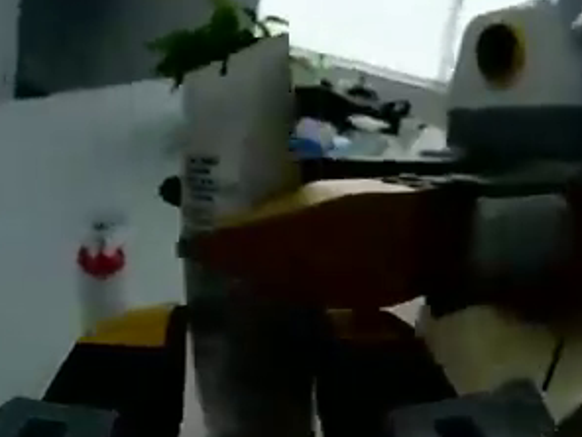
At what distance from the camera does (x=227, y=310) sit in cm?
11.3

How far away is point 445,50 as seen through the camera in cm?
205.3

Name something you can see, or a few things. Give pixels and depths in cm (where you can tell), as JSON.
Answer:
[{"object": "red band", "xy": [101, 260]}, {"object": "potted green plant", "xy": [213, 36], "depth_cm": 96.0}]

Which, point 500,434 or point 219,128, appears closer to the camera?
point 500,434

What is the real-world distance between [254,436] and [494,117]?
149mm

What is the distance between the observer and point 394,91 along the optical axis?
219.0cm

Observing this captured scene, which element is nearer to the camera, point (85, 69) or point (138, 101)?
point (138, 101)

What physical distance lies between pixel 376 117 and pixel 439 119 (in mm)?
845

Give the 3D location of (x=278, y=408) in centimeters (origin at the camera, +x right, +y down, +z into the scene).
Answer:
(-0.2, 5.8, 11.8)

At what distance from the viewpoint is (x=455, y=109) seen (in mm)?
179

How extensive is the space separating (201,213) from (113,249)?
273 millimetres

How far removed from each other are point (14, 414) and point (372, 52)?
2399 millimetres

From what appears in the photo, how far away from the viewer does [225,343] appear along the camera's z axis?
0.114m

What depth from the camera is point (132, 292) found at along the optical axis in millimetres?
502

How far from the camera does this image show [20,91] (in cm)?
296.2

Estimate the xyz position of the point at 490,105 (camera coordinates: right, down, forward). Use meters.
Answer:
(0.086, -0.043, 0.158)

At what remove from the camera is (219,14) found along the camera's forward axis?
98.2 centimetres

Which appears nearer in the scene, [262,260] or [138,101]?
[262,260]
